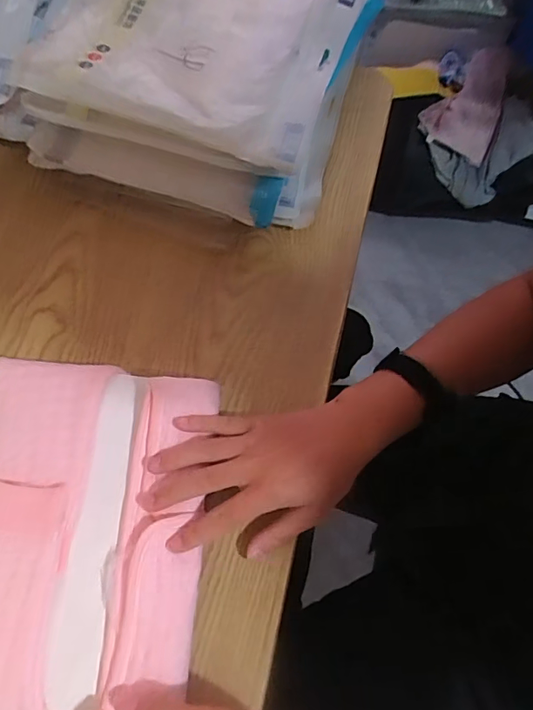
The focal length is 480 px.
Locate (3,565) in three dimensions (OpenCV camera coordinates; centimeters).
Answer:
(-19.2, 15.4, 35.4)

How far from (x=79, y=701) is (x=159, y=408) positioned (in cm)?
21.2

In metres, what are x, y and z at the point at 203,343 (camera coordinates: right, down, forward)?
(-0.060, -0.011, 0.460)

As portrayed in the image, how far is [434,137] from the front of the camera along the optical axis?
1.22m

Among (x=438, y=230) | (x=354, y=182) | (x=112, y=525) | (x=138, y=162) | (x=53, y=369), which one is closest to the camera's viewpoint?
(x=112, y=525)

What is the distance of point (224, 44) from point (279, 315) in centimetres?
28.1

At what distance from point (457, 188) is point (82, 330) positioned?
110.1 cm

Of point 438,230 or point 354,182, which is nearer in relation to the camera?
point 354,182

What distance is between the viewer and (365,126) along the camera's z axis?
1.864 feet

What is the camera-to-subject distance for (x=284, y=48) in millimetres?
478

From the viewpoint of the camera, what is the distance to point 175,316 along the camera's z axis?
47.0 centimetres

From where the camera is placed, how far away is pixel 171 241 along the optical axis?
491mm

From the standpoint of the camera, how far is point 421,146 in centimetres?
122.9

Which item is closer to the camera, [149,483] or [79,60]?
[149,483]

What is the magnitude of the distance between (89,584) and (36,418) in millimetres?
137

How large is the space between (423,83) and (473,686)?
4.708 ft

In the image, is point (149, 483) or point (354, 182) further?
point (354, 182)

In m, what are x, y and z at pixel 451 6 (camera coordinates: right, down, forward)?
(0.321, -0.605, 0.839)

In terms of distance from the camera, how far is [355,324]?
64.1 cm

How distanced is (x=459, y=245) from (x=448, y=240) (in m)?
0.04

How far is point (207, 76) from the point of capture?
18.27 inches

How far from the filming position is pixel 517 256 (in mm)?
1381

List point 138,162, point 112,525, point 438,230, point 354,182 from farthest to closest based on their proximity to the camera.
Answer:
1. point 438,230
2. point 354,182
3. point 138,162
4. point 112,525
